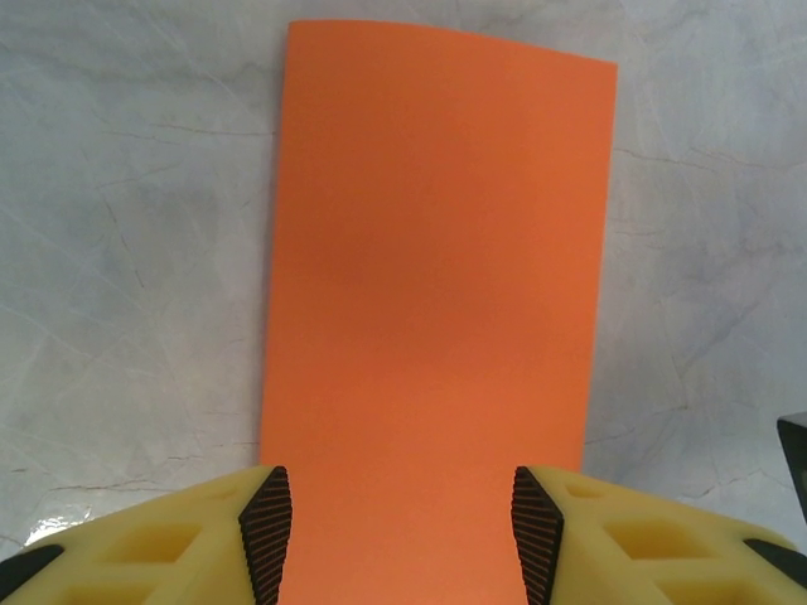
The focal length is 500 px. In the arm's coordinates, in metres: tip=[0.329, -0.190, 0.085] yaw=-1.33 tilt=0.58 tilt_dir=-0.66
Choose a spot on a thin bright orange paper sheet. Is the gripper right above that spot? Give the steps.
Thin bright orange paper sheet: pixel (444, 164)
Where the gripper would land: (303, 402)
Offset right in the picture ≈ 0.047 m
Offset up in the picture ≈ 0.072 m
Picture right, in the arm's axes = (cos(yaw), sin(yaw)) = (cos(-1.33), sin(-1.33)) = (0.238, -0.971)
Picture up, in the arm's axes = (-sin(yaw), cos(yaw)) = (0.971, 0.238)
Move = offset right * picture right + offset up * picture up = 0.047 * (0.238, -0.971) + 0.072 * (0.971, 0.238) = (0.081, -0.029) m
Target = tip + move = (0.329, -0.190) + (0.081, -0.029) = (0.410, -0.219) m
Length of the move = sqrt(0.081^2 + (-0.029)^2) = 0.086 m
Lined up (within 0.02 m)? 0.086 >= 0.02, so no
